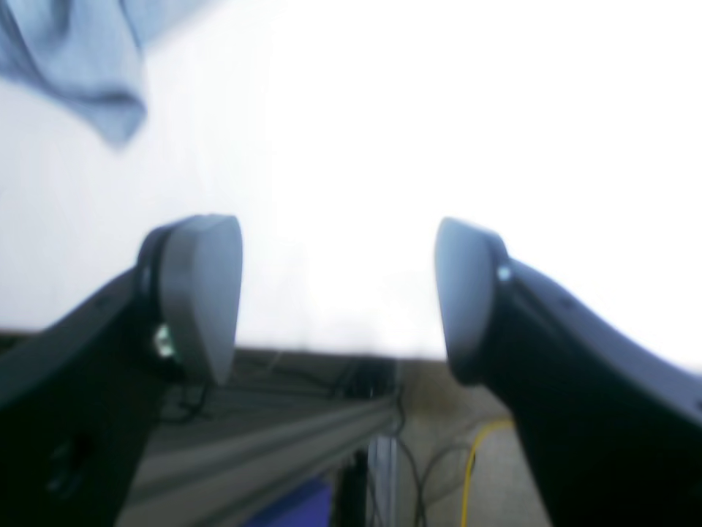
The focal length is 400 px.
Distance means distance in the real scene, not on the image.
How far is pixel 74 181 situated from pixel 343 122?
0.672 feet

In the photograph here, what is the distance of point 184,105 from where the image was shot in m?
0.271

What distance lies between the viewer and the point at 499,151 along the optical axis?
0.204 meters

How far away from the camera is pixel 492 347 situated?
8.1cm

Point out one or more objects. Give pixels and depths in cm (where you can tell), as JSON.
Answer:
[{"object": "T-shirt", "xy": [65, 58], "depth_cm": 32.1}, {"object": "frame rail", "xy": [306, 439]}]

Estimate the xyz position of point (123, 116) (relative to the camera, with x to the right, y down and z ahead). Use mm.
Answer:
(-167, -107, 286)

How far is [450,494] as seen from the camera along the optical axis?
2.607 feet

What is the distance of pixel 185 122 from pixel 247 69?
0.055m

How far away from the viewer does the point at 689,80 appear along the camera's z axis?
0.620 ft

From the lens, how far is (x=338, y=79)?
24.2cm

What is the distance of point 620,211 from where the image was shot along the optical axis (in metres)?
0.183

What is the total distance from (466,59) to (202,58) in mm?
180

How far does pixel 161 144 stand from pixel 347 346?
0.624 ft

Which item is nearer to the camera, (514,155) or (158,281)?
(158,281)

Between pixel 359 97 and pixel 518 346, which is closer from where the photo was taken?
pixel 518 346

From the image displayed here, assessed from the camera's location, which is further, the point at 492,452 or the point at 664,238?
the point at 492,452

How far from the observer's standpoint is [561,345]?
66mm

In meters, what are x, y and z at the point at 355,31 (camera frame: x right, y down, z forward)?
(0.002, -0.143, 0.247)
